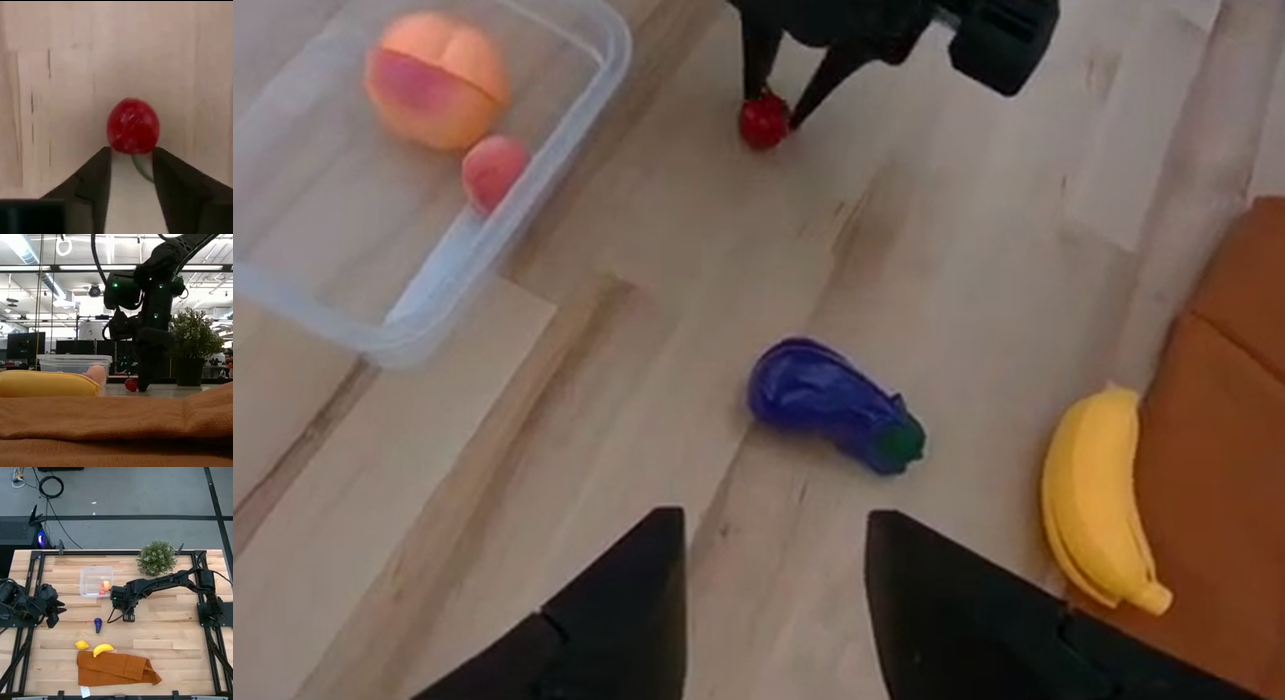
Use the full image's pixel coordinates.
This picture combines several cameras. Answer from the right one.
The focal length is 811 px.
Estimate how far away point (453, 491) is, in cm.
29.6
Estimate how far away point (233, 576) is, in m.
0.271
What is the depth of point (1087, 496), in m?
0.319
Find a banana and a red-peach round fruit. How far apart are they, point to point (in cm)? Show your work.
Banana: pixel (1096, 498), depth ≈ 31.9 cm
Red-peach round fruit: pixel (438, 78), depth ≈ 30.4 cm
Gap in the image plane ≈ 30.3 cm
Depth gap = 31.9 − 30.4 = 1.5 cm
Distance = √(gap in the image plane² + depth gap²) = √(30.3² + 1.5²) = 30.3 cm
